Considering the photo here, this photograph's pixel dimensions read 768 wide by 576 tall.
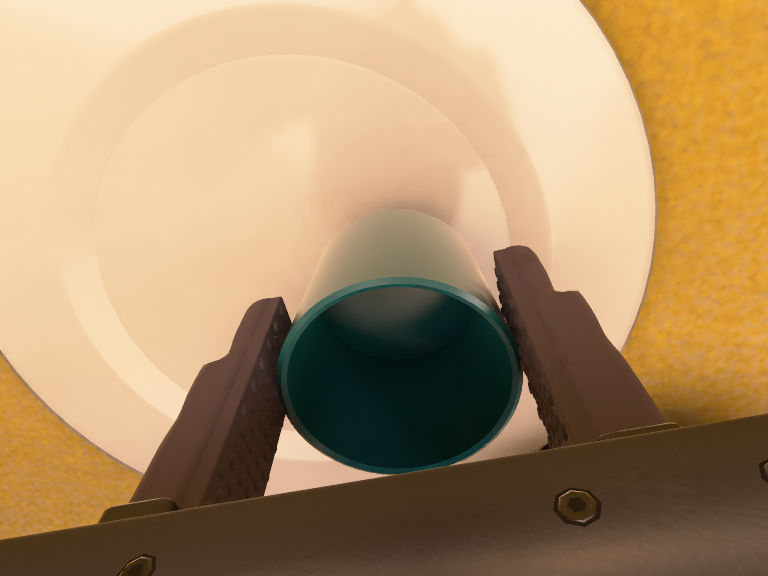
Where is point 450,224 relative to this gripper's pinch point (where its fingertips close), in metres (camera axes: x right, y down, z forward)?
(0.024, -0.030, 0.058)

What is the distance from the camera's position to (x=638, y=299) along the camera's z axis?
0.715 ft

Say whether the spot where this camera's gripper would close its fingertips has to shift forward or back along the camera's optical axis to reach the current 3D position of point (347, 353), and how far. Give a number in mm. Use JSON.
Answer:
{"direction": "forward", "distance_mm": 23}

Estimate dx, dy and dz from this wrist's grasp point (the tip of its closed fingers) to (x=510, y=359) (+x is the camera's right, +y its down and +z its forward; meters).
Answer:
(0.027, 0.013, -0.027)

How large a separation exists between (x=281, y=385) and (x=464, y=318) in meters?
0.070

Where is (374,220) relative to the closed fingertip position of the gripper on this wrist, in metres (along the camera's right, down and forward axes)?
(-0.005, -0.024, 0.004)

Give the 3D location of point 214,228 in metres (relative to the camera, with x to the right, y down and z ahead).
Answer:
(-0.068, -0.024, 0.213)

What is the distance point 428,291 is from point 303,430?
0.197 ft

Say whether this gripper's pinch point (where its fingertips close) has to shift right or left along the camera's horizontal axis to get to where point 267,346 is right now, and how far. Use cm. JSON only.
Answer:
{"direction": "left", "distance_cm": 3.2}

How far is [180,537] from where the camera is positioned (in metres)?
0.065

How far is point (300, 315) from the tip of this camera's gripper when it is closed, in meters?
0.037

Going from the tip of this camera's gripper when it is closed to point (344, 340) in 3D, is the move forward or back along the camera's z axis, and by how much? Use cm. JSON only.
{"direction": "forward", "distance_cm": 2.6}

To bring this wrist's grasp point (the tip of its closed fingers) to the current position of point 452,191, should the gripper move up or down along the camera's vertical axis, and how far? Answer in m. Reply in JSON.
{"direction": "up", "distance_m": 0.042}

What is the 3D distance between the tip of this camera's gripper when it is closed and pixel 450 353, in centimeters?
3.3

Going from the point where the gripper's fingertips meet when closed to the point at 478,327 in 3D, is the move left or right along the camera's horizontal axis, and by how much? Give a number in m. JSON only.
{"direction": "right", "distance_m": 0.026}

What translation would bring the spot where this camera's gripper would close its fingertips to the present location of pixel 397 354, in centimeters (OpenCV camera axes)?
(0.2, 1.8, 2.8)

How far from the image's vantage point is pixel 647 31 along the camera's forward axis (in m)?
0.183

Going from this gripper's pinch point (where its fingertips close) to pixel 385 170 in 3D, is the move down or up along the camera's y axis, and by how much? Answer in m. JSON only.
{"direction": "up", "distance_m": 0.049}

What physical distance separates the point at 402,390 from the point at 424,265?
0.059 m

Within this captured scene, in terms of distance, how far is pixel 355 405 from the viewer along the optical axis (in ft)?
0.520
